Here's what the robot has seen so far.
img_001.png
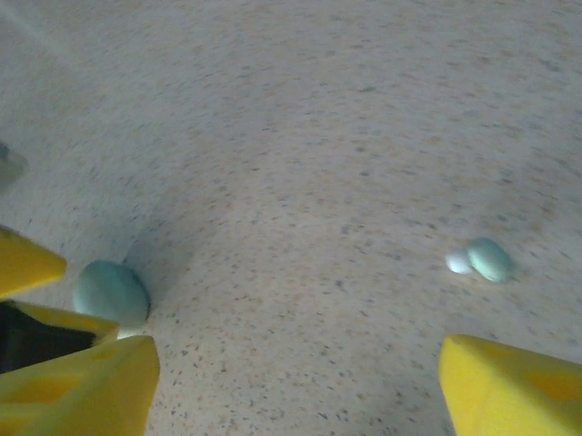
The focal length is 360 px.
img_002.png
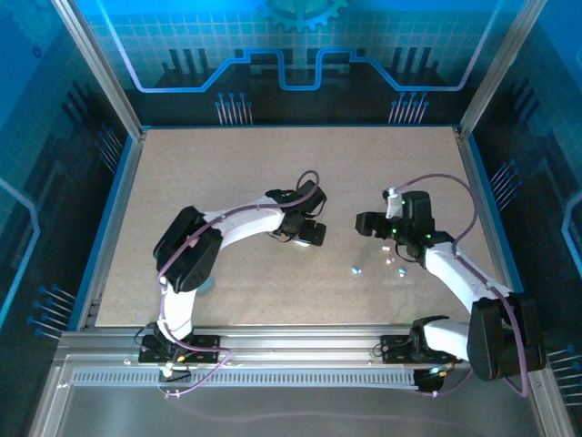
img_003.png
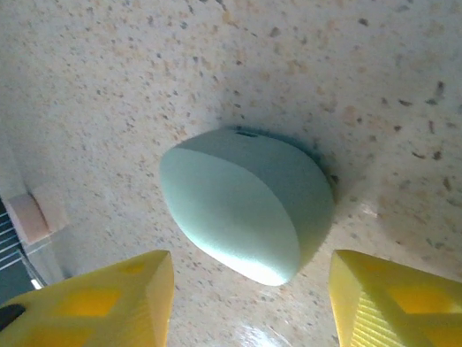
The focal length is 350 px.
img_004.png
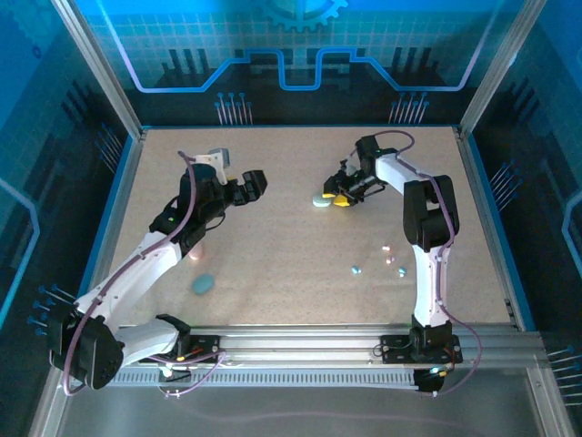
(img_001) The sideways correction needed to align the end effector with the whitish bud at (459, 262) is 8.0 cm right.
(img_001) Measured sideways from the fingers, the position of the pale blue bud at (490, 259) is 8.9 cm right.
